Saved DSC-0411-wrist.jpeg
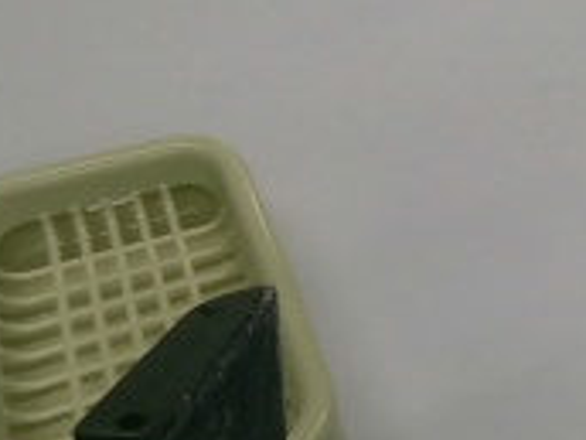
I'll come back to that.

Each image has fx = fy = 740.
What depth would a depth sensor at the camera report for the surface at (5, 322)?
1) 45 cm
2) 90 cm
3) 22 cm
3
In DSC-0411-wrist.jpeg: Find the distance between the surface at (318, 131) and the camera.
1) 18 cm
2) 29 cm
2
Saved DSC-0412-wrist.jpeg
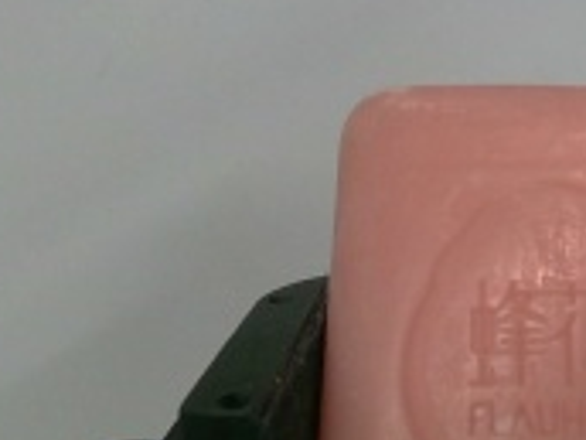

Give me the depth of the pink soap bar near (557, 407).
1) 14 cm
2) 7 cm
2
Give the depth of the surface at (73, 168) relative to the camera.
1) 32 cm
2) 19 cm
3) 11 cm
2
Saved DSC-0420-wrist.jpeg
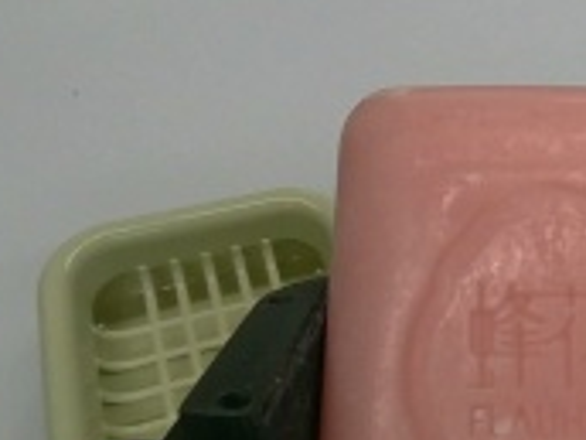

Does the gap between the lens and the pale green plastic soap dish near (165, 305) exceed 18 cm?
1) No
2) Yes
2
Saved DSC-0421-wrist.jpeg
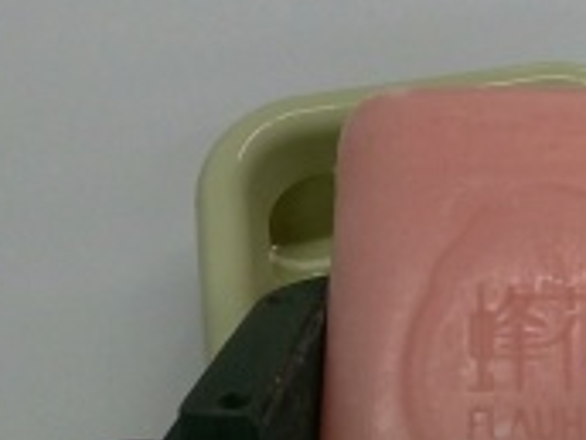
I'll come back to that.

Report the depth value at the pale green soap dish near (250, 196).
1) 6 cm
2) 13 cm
2
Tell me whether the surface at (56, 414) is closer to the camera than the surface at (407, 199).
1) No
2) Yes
1
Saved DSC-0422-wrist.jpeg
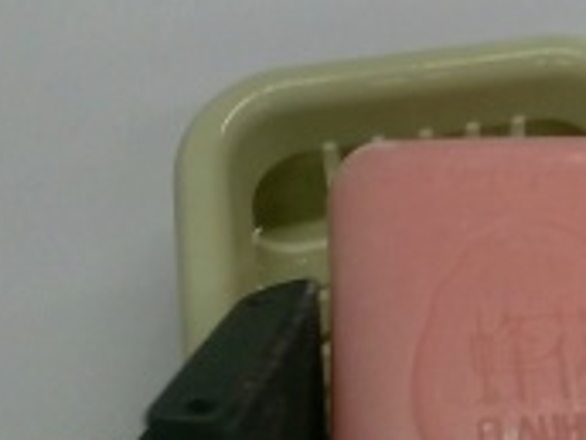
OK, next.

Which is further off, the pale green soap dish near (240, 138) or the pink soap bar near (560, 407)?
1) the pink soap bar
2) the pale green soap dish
2
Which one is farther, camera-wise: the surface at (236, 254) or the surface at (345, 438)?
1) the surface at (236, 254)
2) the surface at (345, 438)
1
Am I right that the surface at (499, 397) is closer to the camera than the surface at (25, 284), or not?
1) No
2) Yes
2
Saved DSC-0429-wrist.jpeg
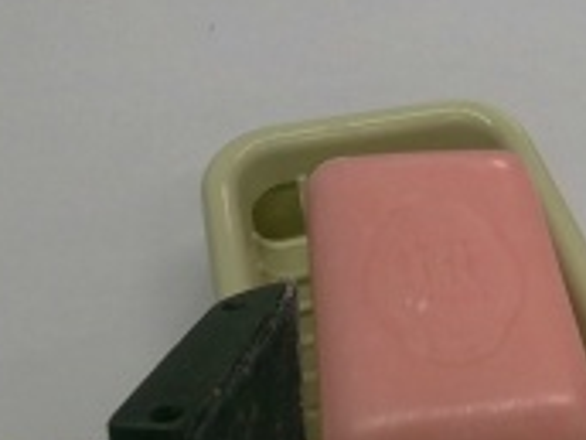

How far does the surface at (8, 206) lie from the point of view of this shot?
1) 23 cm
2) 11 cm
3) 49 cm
1
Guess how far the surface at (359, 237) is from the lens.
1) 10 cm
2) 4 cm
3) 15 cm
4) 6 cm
3
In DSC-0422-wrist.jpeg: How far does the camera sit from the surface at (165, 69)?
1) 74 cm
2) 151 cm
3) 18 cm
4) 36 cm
3
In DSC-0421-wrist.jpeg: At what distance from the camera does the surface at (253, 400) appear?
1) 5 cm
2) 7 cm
2
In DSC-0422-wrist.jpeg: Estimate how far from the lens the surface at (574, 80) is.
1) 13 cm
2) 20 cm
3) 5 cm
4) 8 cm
1
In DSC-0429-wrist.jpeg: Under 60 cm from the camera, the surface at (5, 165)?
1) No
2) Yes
2
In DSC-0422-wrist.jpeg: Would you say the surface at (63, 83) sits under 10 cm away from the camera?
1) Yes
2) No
2
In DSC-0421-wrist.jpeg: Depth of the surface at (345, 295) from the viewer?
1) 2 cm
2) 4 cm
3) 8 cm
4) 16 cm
3
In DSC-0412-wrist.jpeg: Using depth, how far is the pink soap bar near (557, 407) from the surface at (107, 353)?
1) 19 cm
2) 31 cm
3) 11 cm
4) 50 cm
3
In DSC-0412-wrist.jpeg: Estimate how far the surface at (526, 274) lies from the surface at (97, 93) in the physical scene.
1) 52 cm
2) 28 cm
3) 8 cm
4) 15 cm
4
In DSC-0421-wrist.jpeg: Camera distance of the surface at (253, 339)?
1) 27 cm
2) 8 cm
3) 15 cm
2
